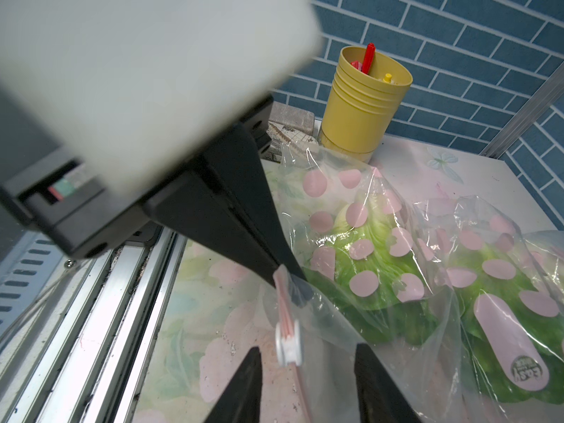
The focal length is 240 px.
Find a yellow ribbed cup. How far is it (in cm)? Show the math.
Pixel: (364, 100)
Edges: (330, 91), (393, 114)
Apparent size = sqrt((393 - 330)^2 + (114 - 91)^2) = 67 px
Physical size ≈ 10.5 cm
Depth = focal length * physical size / apparent size = 240 * 10.5 / 67 = 37.6 cm
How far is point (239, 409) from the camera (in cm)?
6.4
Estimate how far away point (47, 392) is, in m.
0.196
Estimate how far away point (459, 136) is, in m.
0.645
